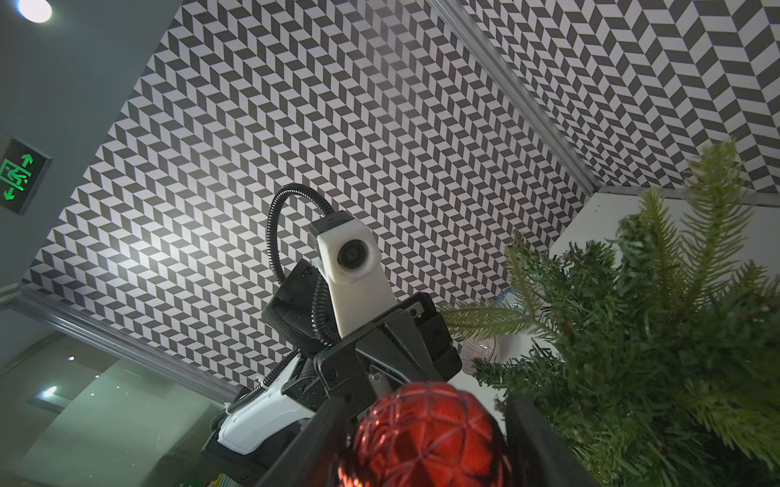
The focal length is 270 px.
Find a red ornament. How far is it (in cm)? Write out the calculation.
Pixel: (429, 440)
Opposite edges: (354, 434), (501, 434)
Apparent span = 501 - 354 = 147 px
Real span ≈ 4.3 cm
Depth = focal length · real span / apparent span = 270 · 4.3 / 147 = 7.9 cm
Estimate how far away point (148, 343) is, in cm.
67.3
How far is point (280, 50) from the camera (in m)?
0.56
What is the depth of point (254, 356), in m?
0.74
